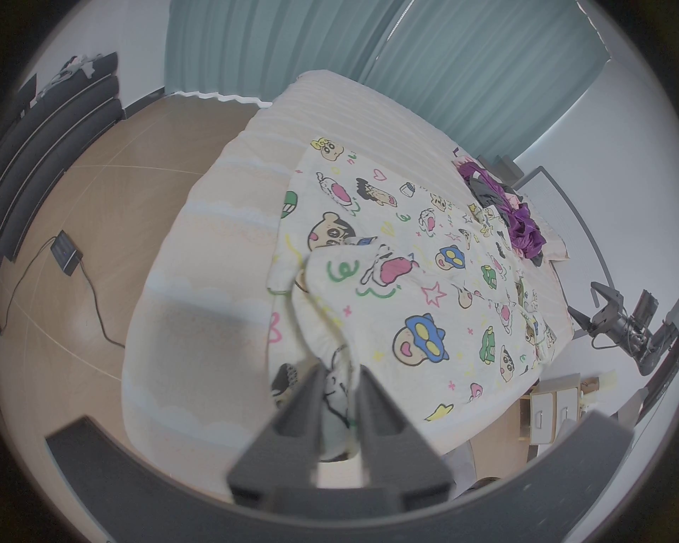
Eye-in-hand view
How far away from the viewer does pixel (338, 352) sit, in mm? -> Looks like 95 millimetres.
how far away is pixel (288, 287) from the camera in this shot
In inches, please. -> Roughly 4.7 inches from the viewpoint.
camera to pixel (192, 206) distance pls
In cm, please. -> It's 13.3 centimetres away.
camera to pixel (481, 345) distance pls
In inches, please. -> Around 6.2 inches.
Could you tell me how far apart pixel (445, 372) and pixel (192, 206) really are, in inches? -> 10.2 inches
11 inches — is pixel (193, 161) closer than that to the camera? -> No
